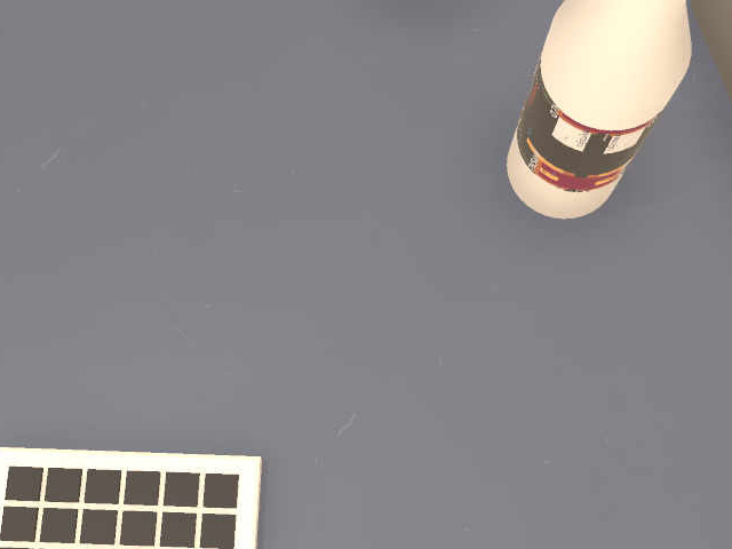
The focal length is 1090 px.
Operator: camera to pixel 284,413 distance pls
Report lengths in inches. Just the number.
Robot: 21.7
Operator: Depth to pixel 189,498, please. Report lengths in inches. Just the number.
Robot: 20.6
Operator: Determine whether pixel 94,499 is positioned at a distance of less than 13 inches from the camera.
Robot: No
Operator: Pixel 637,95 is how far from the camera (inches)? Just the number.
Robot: 17.5
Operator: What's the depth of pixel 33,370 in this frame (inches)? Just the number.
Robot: 21.9
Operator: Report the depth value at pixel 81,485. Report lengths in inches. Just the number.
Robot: 20.7
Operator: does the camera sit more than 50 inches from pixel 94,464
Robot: No
